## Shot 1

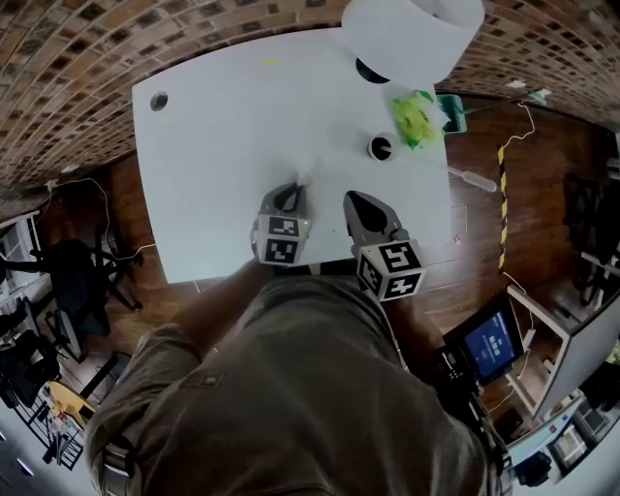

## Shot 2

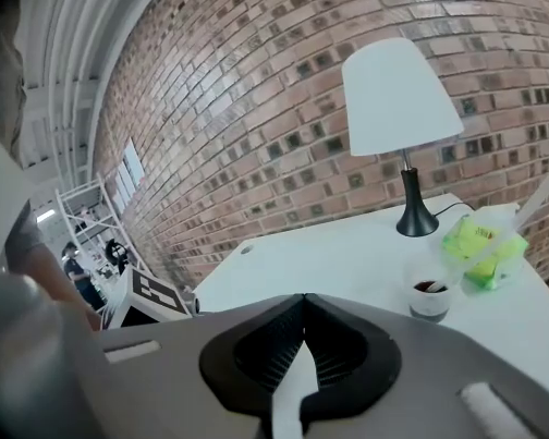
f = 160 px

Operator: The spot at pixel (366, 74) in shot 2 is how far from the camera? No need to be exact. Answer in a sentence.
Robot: Looking through the camera, the spot at pixel (366, 74) in shot 2 is about 17 centimetres away.
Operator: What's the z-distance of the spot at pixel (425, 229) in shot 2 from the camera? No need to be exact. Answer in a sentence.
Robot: The spot at pixel (425, 229) in shot 2 is at a depth of 24 centimetres.
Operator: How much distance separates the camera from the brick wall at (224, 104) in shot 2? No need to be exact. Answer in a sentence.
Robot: Looking through the camera, the brick wall at (224, 104) in shot 2 is about 51 centimetres away.
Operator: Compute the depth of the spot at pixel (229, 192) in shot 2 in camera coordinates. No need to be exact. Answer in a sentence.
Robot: The camera's distance to the spot at pixel (229, 192) in shot 2 comes out to 67 centimetres.
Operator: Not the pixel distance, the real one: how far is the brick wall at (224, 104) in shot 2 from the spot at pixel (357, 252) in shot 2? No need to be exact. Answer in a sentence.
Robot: As the crow flies, the brick wall at (224, 104) in shot 2 to the spot at pixel (357, 252) in shot 2 is 63 centimetres.
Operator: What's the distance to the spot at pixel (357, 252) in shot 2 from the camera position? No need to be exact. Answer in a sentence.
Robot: Along the camera's viewing axis, the spot at pixel (357, 252) in shot 2 is 32 centimetres out.
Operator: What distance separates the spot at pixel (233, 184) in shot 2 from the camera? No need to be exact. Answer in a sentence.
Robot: From where the picture was taken, the spot at pixel (233, 184) in shot 2 is about 65 centimetres away.
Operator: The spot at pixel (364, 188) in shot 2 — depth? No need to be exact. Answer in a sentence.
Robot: The distance from the camera to the spot at pixel (364, 188) in shot 2 is 43 centimetres.
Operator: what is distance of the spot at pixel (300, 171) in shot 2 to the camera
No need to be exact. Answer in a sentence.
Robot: The camera's distance to the spot at pixel (300, 171) in shot 2 comes out to 50 centimetres.
